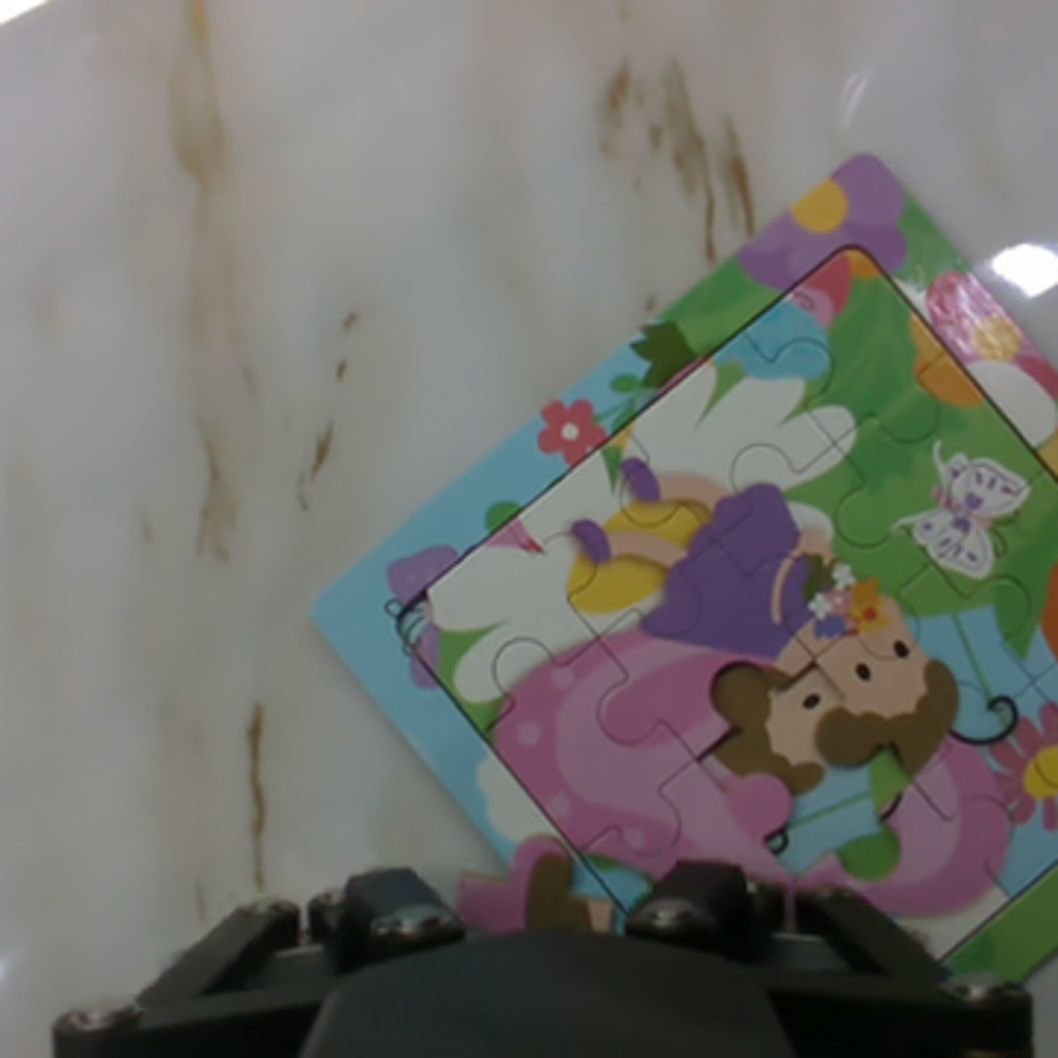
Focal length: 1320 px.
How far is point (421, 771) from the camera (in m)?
0.269
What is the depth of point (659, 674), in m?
0.265
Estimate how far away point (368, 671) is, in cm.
26.5
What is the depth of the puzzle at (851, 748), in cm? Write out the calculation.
Physical size ≈ 14.6 cm
Endpoints: (564, 401), (1030, 964)
Apparent size = sqrt((1030 - 564)^2 + (964 - 401)^2) = 731 px
Depth = focal length * physical size / apparent size = 1320 * 14.6 / 731 = 26.4 cm
